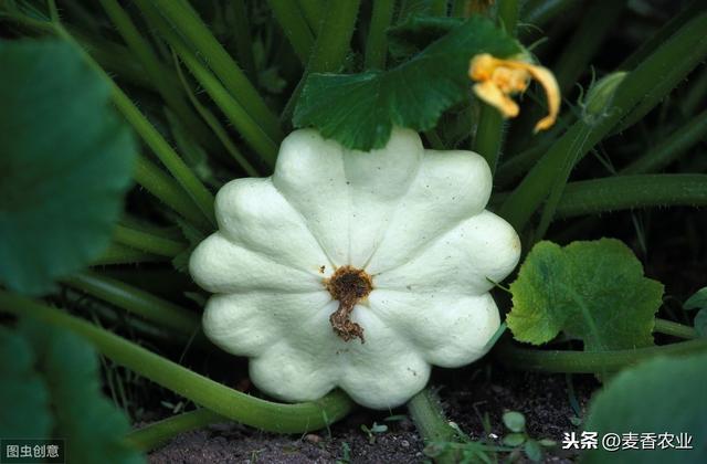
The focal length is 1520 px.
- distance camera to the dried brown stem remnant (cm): 82.2
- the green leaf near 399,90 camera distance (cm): 78.3
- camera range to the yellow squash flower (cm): 75.8
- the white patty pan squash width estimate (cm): 17.2
